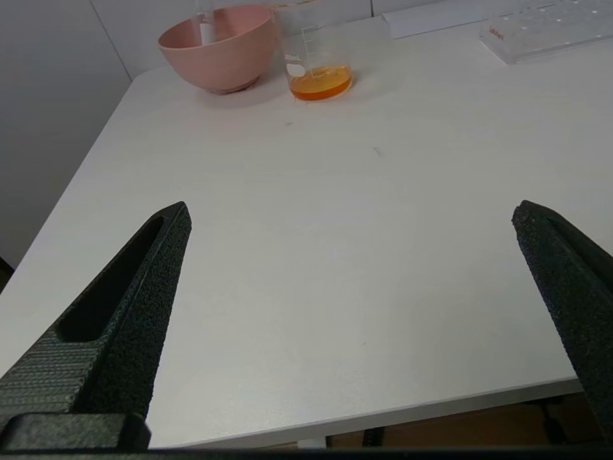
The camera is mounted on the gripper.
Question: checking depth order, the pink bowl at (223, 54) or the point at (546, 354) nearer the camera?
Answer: point at (546, 354)

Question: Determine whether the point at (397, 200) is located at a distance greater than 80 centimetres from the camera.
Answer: nope

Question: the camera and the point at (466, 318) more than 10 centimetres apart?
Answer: yep

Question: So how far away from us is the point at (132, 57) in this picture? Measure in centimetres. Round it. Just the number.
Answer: 66

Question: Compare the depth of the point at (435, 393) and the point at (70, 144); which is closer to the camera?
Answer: point at (435, 393)

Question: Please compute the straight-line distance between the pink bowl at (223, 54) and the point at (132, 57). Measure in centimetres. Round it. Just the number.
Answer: 28

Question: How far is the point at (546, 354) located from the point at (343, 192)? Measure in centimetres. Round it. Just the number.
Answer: 18

